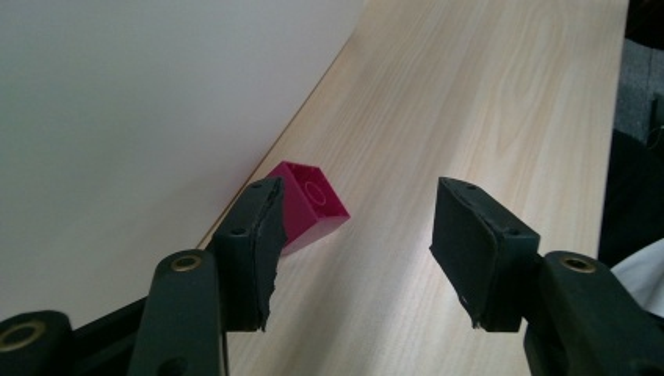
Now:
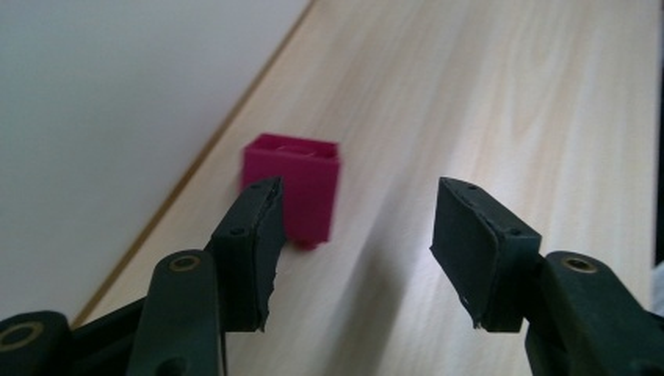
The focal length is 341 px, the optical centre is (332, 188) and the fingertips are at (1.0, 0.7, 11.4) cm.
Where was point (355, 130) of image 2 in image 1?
[377, 142]
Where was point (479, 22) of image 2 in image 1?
[475, 62]
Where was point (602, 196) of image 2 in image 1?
[562, 202]
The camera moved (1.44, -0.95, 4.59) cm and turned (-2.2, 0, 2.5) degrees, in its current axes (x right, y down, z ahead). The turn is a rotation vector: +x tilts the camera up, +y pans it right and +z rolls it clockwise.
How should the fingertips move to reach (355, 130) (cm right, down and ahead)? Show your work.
Match in image 1: (377, 142)
Lens distortion: small
With the camera's turn undone = (377, 142) rotated by (2.2, 0, -2.5) degrees = (375, 127)
Parallax in x = 375 - 355 = 20 px
Pixels from centre = 375 - 332 = 43 px
Depth = (focal length · move right - pixels from centre · move ahead) / parallax = (341 · 1.44 - 43 · 4.59) / 20 = (491.04 - 197.37) / 20 = 293.67 / 20 = 14.7 cm
Right of the camera = (x - centre x) · depth / focal length = (355 - 332) · 14.7 / 341 = 1.0 cm
Down from the camera = (y - centre y) · depth / focal length = (130 - 188) · 14.7 / 341 = -2.5 cm
Offset = (right, down, depth) - fingertips = (1.0, -2.5, 14.7) - (1.0, 0.7, 11.4) = (0.0, -3.2, 3.3) cm
Between the fingers? no
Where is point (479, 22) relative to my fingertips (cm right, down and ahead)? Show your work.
Match in image 1: (475, 62)
Lens distortion: small
With the camera's turn undone = (475, 62) rotated by (2.2, 0, -2.5) degrees = (471, 41)
Parallax in y = 41 - 22 = 19 px
Pixels from centre = 41 - 188 = -147 px
Depth = (focal length · move down - pixels from centre · move ahead) / parallax = (341 · (-0.95) - (-147) · 4.59) / 19 = (-323.95 - (-674.73)) / 19 = 350.78 / 19 = 18.5 cm
Right of the camera ≈ 8.1 cm
Down from the camera ≈ -9.1 cm
Offset = (right, down, depth) - fingertips = (8.1, -9.1, 18.5) - (1.0, 0.7, 11.4) = (7.1, -9.8, 7.1) cm
Between the fingers? no
